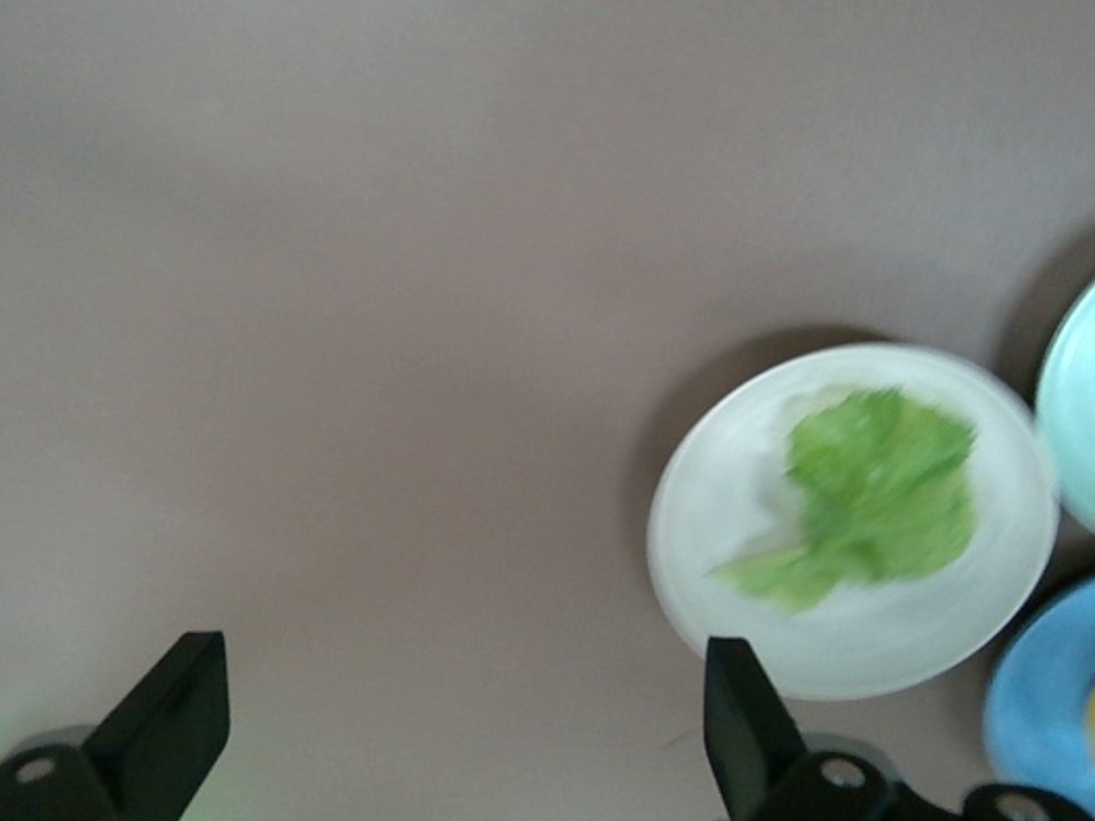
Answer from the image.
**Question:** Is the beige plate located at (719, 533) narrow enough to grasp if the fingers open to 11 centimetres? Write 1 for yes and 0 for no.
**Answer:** 0

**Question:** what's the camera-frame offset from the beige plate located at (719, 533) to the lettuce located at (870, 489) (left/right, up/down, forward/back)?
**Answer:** right: 8.2 centimetres, then up: 3.0 centimetres, then back: 2.3 centimetres

